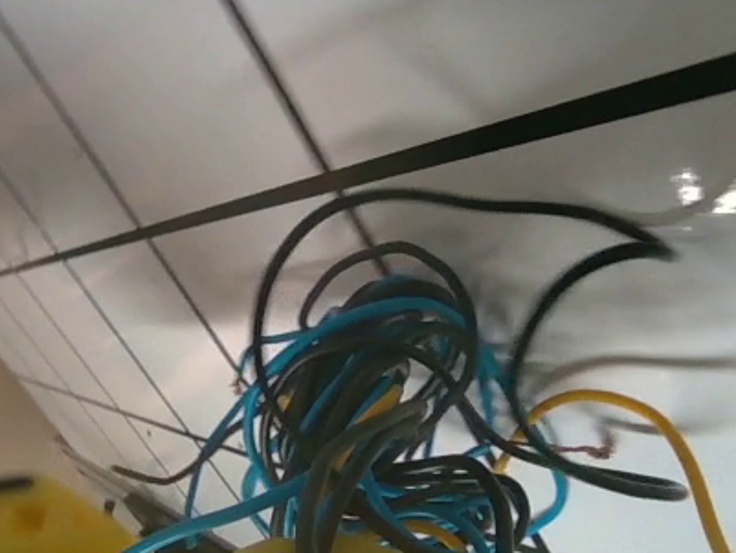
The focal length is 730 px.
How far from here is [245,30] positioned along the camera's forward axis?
0.127 meters

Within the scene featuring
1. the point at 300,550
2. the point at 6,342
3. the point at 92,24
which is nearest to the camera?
the point at 300,550

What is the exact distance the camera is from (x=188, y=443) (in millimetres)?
341

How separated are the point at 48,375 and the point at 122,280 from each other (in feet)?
0.983

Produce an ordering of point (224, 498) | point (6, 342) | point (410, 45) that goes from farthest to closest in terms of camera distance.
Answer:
point (6, 342)
point (224, 498)
point (410, 45)

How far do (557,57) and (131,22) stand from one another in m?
0.096

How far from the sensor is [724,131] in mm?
84

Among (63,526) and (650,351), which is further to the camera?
(63,526)

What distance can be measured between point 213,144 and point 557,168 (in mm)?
82

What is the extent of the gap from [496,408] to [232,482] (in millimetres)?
214

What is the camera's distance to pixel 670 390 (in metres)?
0.113

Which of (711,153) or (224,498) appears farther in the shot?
(224,498)

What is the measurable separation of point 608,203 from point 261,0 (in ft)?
0.210

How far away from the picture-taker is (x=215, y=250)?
18.9 cm

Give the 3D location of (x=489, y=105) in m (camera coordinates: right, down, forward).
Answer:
(0.016, -0.023, 0.103)

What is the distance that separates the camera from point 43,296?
36.5 centimetres

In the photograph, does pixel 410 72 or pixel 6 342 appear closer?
pixel 410 72

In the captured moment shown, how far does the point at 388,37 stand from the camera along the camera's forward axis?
0.107 metres

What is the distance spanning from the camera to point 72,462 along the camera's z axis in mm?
751

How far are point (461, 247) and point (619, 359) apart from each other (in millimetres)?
30

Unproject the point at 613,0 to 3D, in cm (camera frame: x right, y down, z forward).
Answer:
(2.7, -3.0, 8.3)

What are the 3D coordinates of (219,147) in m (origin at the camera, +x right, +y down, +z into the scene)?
(-0.032, -0.028, 0.156)

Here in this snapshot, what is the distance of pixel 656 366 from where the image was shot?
11.2 cm
